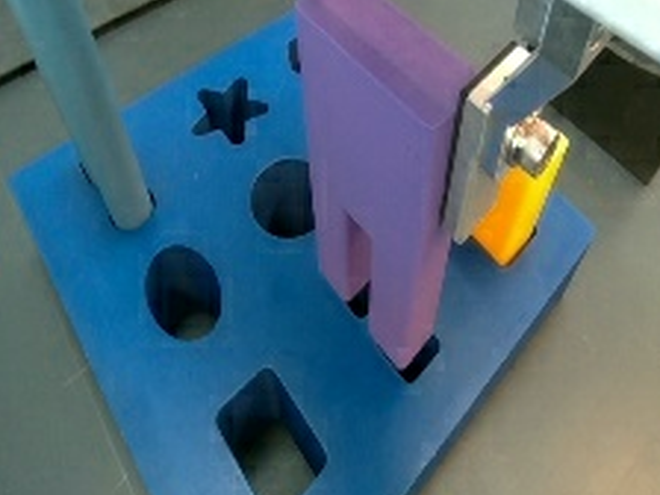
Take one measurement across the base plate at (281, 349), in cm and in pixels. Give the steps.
Real size ≈ 23.9 cm
Edge pixels: (51, 155), (444, 446)
Size in the image = √((444 − 51)² + (446 − 155)²) = 489 px
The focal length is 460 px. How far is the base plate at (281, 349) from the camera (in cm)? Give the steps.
Distance from the camera = focal length × real size ÷ size in the image = 460 × 23.9 ÷ 489 = 22.5 cm
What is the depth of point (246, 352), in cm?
20.7
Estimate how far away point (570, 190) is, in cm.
33.5
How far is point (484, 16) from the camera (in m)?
0.432
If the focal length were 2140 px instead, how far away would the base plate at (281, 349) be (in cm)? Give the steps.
Distance from the camera = focal length × real size ÷ size in the image = 2140 × 23.9 ÷ 489 = 104.6 cm
